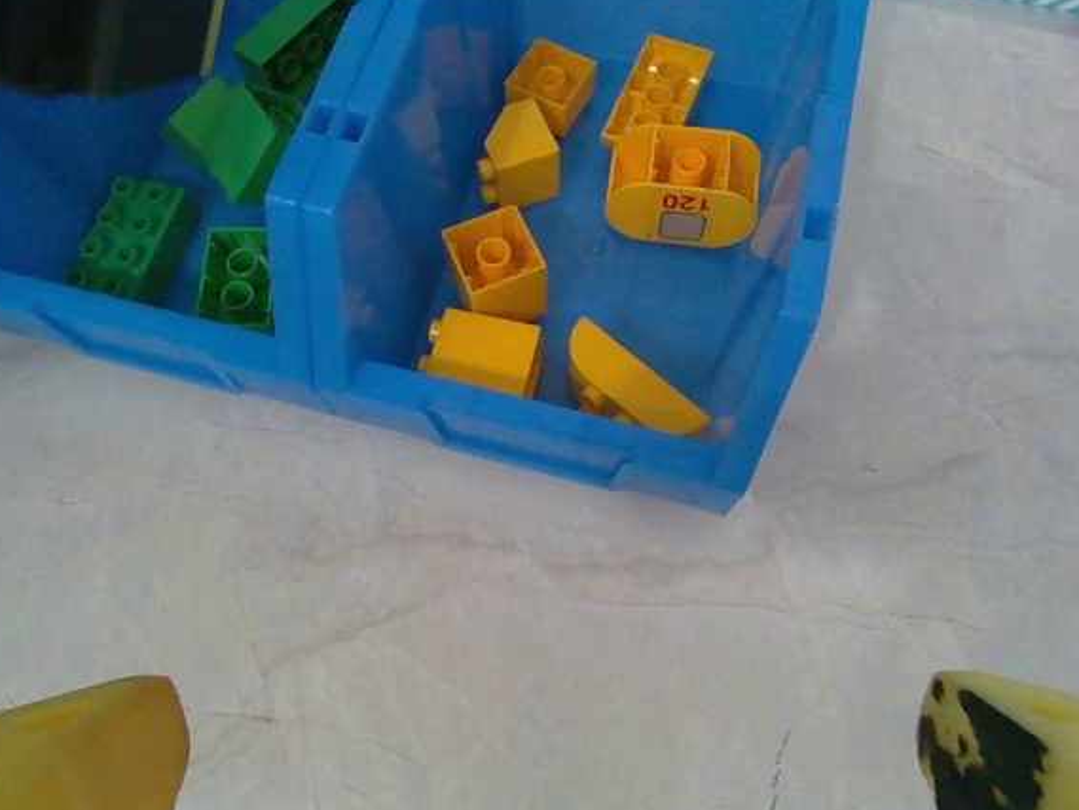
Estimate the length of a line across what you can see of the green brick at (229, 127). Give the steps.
Physical size ≈ 4.2 cm
Opposite edges: (209, 174), (247, 87)
Apparent size = √((247 - 209)² + (174 - 87)²) = 95 px
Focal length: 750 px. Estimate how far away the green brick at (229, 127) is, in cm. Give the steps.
Depth = focal length · physical size / apparent size = 750 · 4.2 / 95 = 33.2 cm
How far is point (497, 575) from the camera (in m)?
0.29
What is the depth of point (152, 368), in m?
0.30
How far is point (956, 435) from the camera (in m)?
0.31
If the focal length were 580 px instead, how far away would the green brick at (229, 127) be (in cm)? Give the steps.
Depth = focal length · physical size / apparent size = 580 · 4.2 / 95 = 25.6 cm
